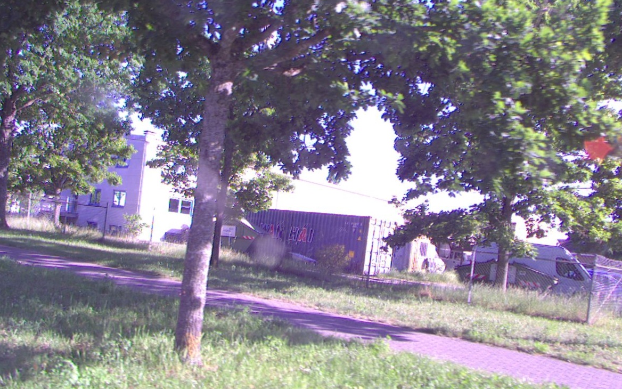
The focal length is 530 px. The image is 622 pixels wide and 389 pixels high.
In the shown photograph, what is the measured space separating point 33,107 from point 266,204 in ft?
36.6

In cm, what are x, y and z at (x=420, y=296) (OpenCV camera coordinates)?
(317, 284, 1491)

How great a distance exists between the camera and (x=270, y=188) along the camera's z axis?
2170cm

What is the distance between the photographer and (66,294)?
8.64 m

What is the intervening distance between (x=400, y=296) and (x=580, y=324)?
448cm

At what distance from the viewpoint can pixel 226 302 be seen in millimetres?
9521

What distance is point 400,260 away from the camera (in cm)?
2924

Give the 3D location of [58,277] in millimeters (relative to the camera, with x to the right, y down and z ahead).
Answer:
(-4813, 1532, 10099)

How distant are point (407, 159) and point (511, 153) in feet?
38.3

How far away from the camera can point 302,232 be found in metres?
29.7

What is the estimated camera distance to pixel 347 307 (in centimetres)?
1024

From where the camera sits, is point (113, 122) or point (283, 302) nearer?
point (283, 302)

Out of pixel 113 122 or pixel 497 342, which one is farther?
pixel 113 122

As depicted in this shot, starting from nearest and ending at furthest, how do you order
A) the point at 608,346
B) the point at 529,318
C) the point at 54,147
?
the point at 608,346 < the point at 529,318 < the point at 54,147

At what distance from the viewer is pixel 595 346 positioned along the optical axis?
28.5 feet

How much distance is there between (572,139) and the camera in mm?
4447

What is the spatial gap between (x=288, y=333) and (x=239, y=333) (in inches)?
25.1

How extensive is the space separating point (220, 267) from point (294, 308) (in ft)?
25.0

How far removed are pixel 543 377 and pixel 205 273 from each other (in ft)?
14.1

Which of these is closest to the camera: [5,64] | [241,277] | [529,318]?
[5,64]

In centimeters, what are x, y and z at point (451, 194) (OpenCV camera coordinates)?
(191, 1, 713)

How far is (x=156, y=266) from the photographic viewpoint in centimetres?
1457

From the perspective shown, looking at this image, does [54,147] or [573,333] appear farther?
[54,147]
